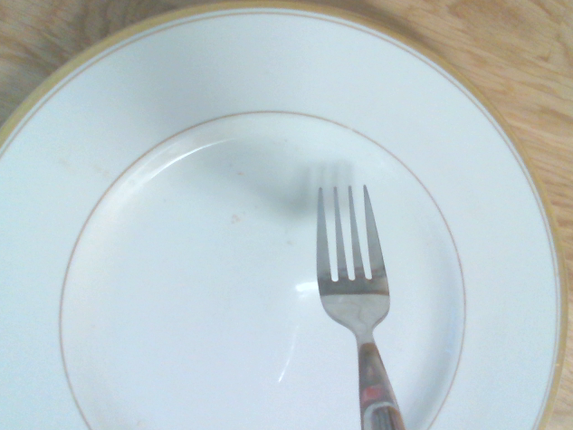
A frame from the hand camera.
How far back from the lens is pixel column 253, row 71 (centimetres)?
22.3
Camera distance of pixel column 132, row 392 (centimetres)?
23.3
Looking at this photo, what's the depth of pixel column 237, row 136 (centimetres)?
23.1
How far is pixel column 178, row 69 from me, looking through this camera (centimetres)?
21.7
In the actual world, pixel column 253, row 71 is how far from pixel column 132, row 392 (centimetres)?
14.3
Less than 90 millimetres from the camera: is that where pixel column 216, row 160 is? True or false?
False
